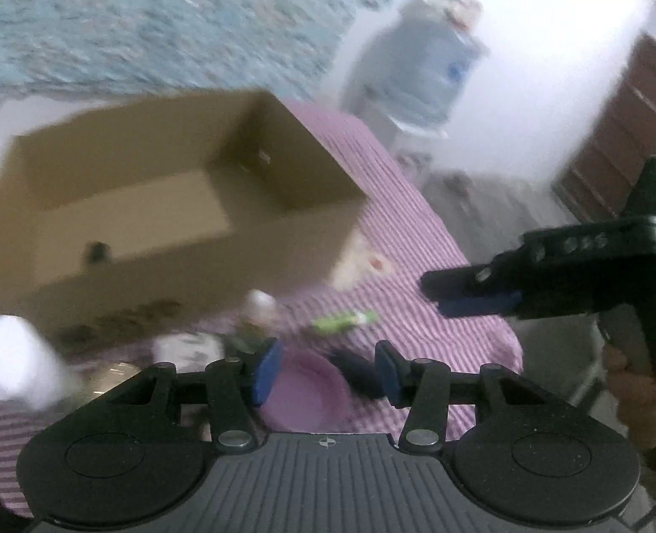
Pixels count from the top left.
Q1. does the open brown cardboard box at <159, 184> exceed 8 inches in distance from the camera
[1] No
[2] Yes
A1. 2

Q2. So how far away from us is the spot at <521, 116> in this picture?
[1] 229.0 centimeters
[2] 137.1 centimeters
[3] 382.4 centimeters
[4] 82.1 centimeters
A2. 2

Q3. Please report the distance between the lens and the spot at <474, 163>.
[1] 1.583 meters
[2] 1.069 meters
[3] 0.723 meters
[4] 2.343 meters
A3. 1

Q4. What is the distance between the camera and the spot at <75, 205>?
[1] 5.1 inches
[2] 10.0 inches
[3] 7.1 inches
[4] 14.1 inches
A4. 2

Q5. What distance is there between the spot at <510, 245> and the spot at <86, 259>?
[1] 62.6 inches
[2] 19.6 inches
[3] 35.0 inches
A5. 1

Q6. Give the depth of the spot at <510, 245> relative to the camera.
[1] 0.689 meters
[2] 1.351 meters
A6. 2

